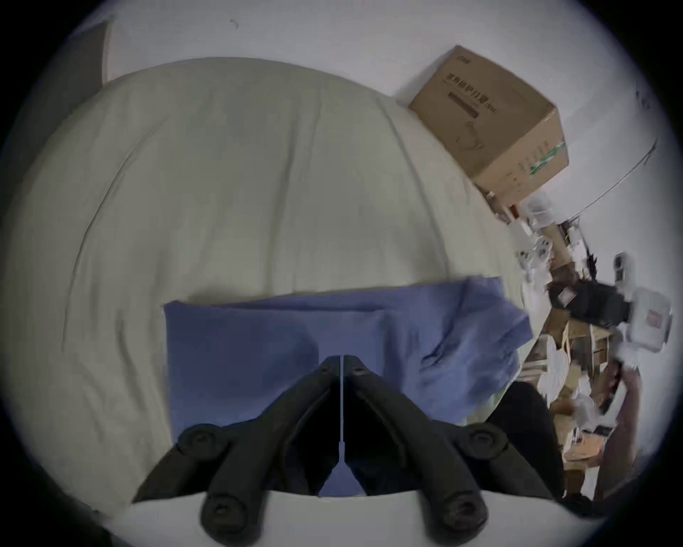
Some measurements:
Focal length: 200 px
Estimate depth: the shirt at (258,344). about 13.3 centimetres
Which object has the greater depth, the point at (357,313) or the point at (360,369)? the point at (357,313)
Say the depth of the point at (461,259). about 30.9 centimetres
